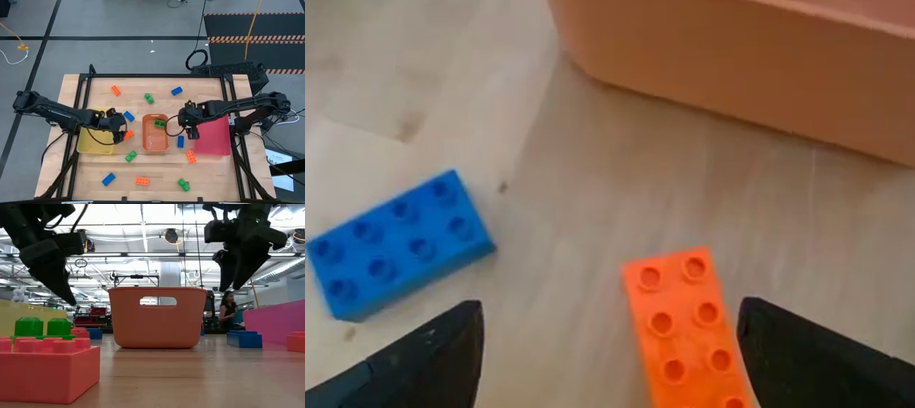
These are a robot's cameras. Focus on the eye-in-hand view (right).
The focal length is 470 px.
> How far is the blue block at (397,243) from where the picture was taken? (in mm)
Approximately 170 millimeters.
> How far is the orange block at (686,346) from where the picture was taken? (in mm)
Approximately 157 millimeters.
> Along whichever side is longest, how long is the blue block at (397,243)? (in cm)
Estimated 6.1 centimeters.
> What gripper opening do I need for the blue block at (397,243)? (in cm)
Maybe 3.4 centimeters.
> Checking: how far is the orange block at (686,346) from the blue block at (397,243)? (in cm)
About 10.9 centimeters.
